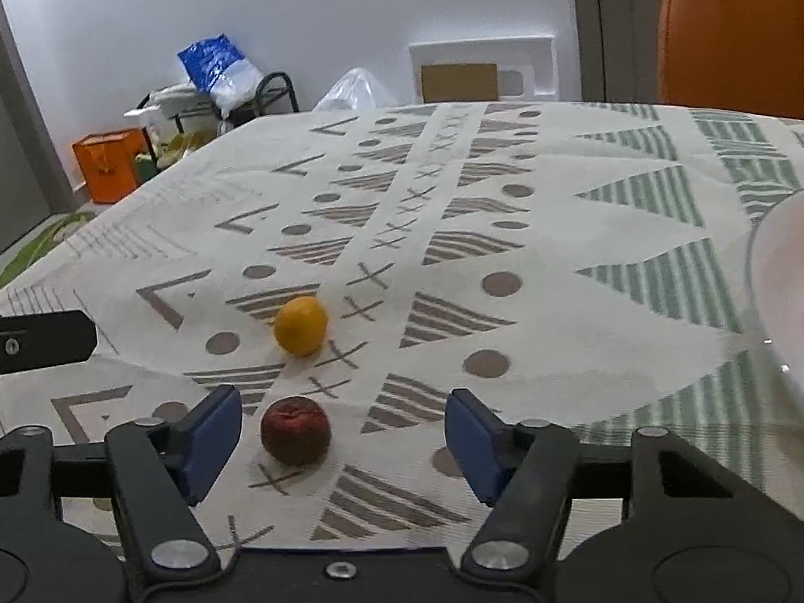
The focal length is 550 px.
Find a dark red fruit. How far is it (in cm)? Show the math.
Position in the image: (296, 430)
Edges: (295, 396), (295, 468)
Apparent span = 468 - 396 = 72 px
Actual span: about 2.6 cm
Depth = focal length * actual span / apparent span = 550 * 2.6 / 72 = 19.9 cm
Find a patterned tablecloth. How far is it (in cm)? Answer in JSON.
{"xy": [545, 237], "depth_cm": 26.5}
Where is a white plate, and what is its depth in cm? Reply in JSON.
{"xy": [794, 368], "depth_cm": 12.4}
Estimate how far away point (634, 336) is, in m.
0.198
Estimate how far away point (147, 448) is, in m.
0.083
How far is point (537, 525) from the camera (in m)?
0.061
